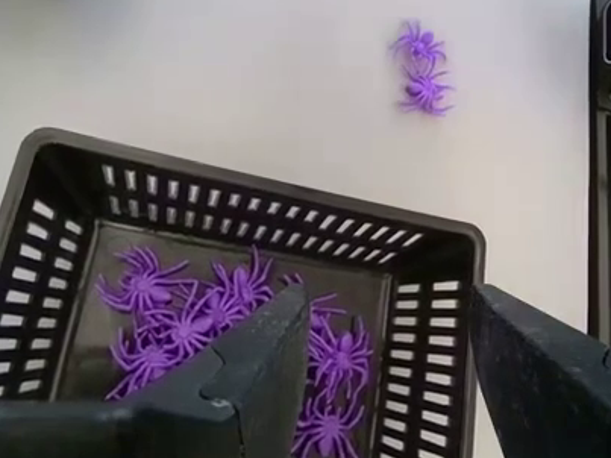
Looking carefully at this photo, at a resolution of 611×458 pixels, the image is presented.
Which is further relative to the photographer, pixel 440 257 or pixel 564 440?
pixel 440 257

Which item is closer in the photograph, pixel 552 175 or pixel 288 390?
pixel 288 390

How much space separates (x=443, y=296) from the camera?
0.636 feet

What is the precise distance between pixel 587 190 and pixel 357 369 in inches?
7.18

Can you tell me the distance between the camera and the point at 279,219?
18.8cm

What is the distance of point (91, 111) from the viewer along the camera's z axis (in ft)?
0.706

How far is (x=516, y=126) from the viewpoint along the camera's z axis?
0.915 ft

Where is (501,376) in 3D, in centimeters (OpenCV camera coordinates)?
(3.3, 2.5, 8.2)

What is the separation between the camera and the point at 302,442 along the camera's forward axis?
20.6 cm

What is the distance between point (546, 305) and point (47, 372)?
240 mm

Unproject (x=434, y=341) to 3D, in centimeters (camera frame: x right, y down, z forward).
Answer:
(5.1, 4.5, 19.4)

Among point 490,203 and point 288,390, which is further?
point 490,203

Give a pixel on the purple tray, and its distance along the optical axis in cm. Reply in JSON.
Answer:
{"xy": [53, 202], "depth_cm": 16.6}

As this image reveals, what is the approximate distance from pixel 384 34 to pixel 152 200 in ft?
0.528

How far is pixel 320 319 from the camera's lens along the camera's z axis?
218 mm

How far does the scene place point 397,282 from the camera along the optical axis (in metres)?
0.224

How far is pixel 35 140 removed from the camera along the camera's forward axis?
0.488 ft
